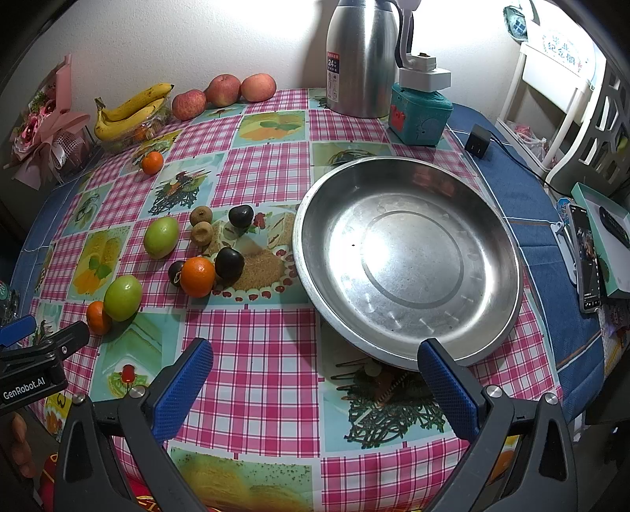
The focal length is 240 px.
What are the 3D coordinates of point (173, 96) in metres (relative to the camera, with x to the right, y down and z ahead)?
(-0.343, -0.427, 0.399)

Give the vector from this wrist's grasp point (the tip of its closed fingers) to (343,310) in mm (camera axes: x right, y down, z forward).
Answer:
(23, -4, 65)

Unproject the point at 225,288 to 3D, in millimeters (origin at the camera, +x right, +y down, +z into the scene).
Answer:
(-84, 17, 217)

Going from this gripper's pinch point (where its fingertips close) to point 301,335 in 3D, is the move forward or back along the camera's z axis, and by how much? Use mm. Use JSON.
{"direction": "forward", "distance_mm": 66}

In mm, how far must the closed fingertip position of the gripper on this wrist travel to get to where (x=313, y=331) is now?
69

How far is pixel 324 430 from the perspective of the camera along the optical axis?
5.84 inches

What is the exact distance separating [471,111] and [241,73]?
0.571 metres

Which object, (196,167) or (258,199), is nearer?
(258,199)

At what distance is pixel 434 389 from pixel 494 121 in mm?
754

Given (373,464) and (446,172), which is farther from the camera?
(446,172)

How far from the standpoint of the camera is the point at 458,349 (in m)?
0.163

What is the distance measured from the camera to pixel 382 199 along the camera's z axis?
262mm

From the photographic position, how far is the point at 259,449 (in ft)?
0.457

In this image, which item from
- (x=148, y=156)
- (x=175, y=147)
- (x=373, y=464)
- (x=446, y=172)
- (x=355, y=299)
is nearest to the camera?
(x=373, y=464)

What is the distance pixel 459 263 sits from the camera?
0.728 feet

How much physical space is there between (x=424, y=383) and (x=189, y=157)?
42.7 cm

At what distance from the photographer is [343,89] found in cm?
32.2

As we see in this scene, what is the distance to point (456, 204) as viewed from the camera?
0.247 metres

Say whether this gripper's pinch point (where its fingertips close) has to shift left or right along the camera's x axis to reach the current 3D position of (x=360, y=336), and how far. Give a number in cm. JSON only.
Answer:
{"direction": "right", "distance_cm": 3.2}

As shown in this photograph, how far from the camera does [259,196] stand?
26.9 centimetres

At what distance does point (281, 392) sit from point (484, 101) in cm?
76.9

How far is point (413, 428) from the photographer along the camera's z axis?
0.470 feet

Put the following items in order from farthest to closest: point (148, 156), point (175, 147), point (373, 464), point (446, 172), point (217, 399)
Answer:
point (175, 147) → point (148, 156) → point (446, 172) → point (217, 399) → point (373, 464)

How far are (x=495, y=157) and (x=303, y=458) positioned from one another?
1.722 ft

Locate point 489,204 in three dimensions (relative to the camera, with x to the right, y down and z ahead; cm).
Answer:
(20.4, -7.7, 21.9)

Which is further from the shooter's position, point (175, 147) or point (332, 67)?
point (175, 147)

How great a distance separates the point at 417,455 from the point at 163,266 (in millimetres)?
300
